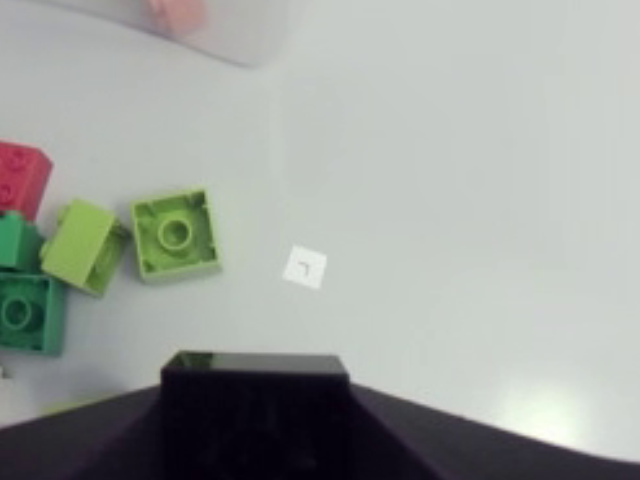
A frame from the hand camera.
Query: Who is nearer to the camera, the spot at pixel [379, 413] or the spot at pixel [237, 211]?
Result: That's the spot at pixel [379, 413].
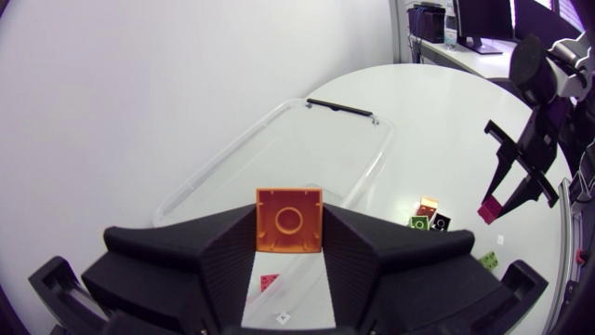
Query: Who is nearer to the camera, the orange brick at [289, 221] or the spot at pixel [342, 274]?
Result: That's the spot at pixel [342, 274].
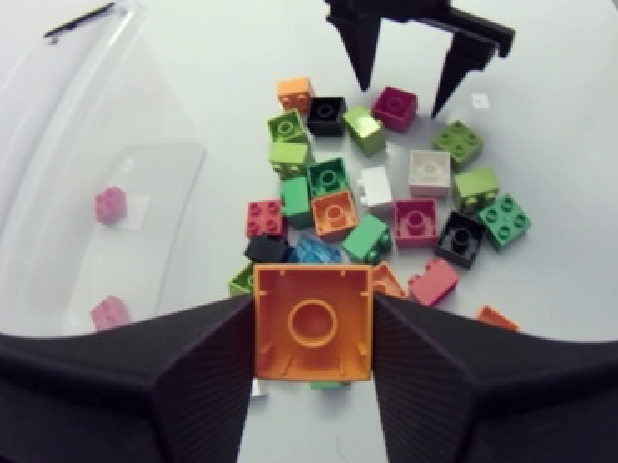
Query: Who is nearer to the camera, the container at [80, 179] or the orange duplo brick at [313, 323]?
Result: That's the orange duplo brick.
